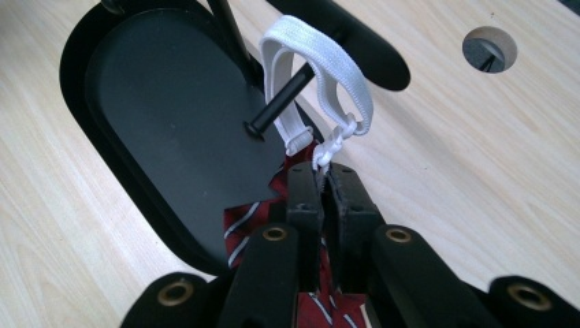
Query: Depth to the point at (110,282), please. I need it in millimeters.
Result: roughly 259 mm
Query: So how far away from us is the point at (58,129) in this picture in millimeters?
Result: roughly 293 mm
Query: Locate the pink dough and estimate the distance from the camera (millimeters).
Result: can't see any pink dough
